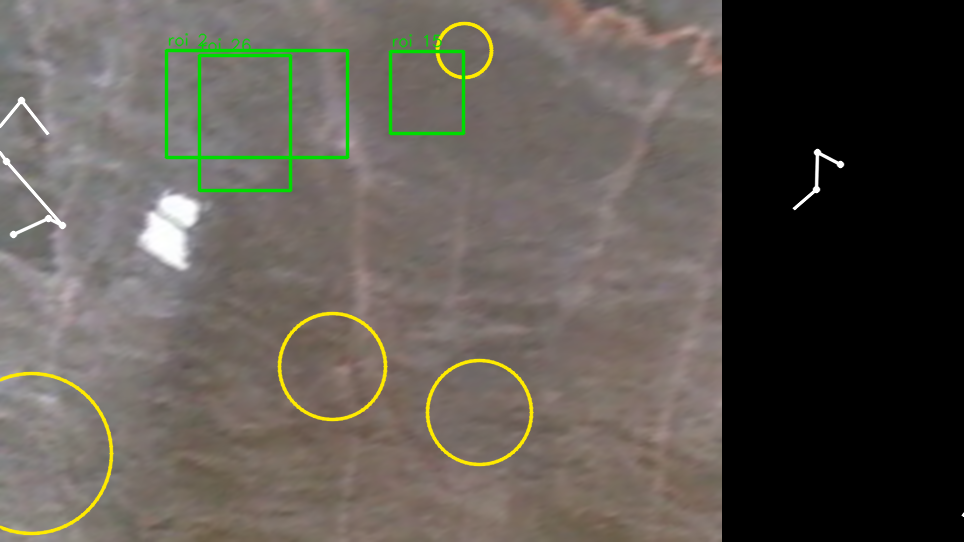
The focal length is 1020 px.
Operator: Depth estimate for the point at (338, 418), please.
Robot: Close to 72 millimetres.
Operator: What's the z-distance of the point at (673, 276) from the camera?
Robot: I'd estimate 64 millimetres.
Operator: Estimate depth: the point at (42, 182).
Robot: 68 millimetres, roughly.
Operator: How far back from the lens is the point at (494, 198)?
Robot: 64 millimetres.
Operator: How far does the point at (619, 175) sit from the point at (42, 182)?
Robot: Around 37 millimetres, point to point.
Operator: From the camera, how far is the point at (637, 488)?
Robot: 72 millimetres or so.
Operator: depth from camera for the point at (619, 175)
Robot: Depth: 62 millimetres.
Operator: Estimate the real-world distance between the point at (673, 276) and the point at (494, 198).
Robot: It comes to 13 millimetres.
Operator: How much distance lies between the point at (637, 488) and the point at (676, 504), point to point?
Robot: My estimate is 3 millimetres.
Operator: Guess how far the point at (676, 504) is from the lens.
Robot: Roughly 72 millimetres.
